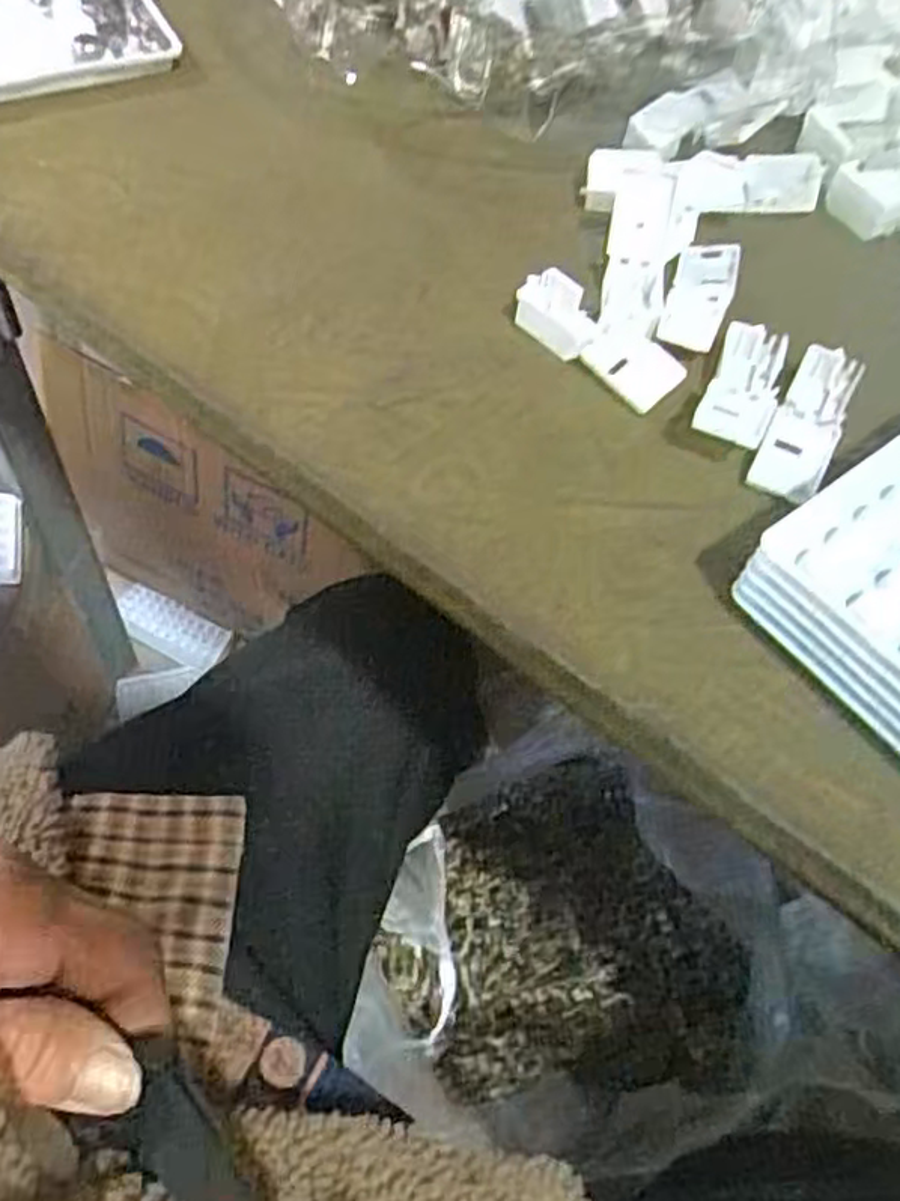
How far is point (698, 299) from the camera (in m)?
0.309
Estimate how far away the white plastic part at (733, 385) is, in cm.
28.8
